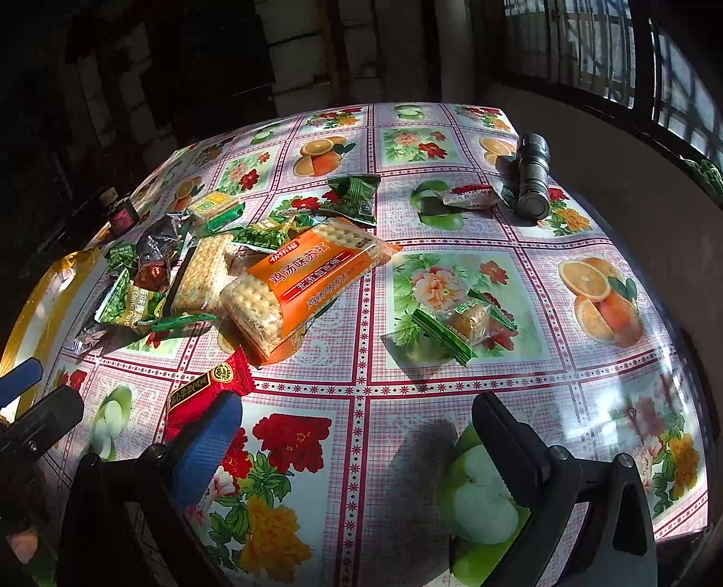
Which object, pixel (168,272) or pixel (589,303), has more distance to the camera? Pixel (168,272)
closest to cam between pixel (168,182) and pixel (186,395)? Pixel (186,395)
What is the depth value of pixel (289,150)? 34.4 cm
